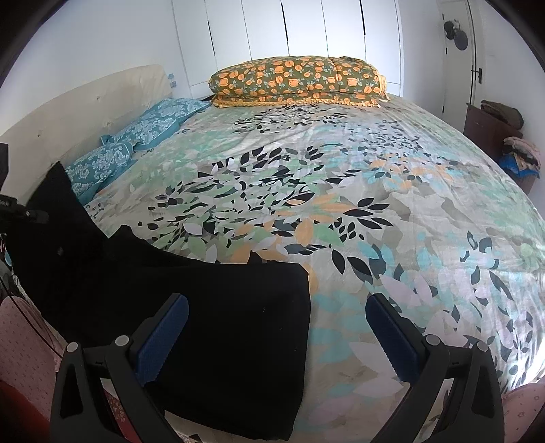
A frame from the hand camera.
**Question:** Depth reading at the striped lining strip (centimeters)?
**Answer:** I can't tell, because I don't see any striped lining strip.

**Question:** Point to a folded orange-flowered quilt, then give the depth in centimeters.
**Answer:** column 296, row 81, 81.8 centimetres

